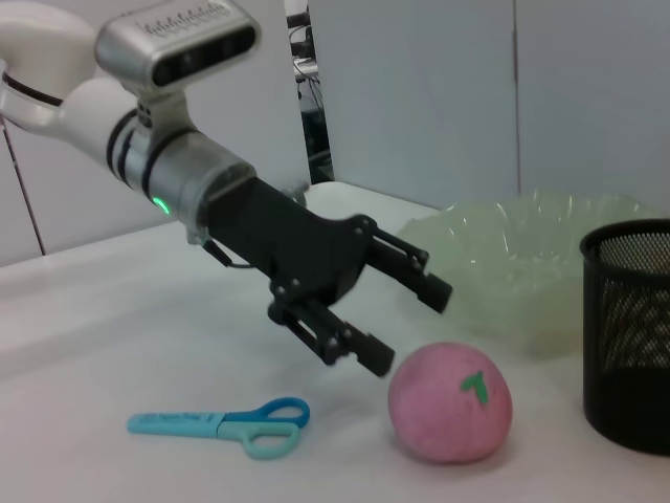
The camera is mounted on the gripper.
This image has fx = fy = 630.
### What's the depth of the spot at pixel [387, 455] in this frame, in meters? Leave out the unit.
0.361

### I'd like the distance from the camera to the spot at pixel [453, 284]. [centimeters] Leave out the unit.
45.1

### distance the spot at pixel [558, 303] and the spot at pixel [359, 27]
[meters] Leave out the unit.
0.511

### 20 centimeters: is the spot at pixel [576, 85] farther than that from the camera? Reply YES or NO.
YES

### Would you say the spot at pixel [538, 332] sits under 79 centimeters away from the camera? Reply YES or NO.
YES

